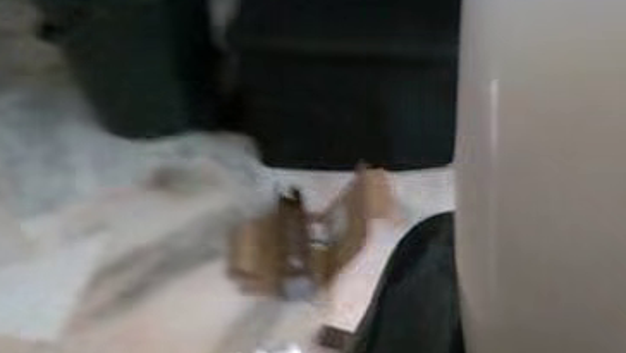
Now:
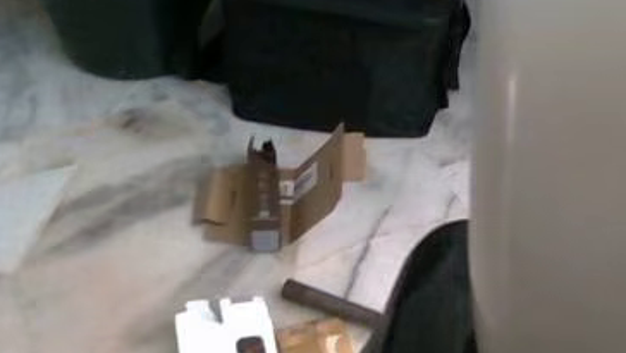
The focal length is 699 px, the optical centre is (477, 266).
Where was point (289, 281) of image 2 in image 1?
[325, 327]
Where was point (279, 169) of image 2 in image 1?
[306, 214]
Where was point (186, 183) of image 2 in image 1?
[218, 237]
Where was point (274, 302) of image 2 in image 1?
[311, 350]
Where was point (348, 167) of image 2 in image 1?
[373, 205]
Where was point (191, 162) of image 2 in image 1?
[222, 215]
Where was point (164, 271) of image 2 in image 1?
[201, 328]
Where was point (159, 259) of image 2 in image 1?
[196, 316]
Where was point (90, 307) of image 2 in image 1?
out of view
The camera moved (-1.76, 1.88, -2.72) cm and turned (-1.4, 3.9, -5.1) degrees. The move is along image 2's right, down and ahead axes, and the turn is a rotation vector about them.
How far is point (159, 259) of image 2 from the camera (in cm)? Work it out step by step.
Match in image 1: (196, 316)
Lens distortion: small
With the camera's turn undone = (196, 316) rotated by (1.4, -3.9, 5.1) degrees = (137, 272)
Disparity in x = 137 - 159 = -22 px
Pixels from centre = 137 - 477 = -340 px
Depth = (focal length * move right - pixels from centre * move ahead) / disparity = (699 * (-1.76) - (-340) * (-2.72)) / (-22) = (-1230.24 - 924.8) / (-22) = -2155.04 / (-22) = 98.0 cm
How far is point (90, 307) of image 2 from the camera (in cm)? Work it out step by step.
Match in image 1: out of view, so can't triangulate
Depth: about 90.7 cm
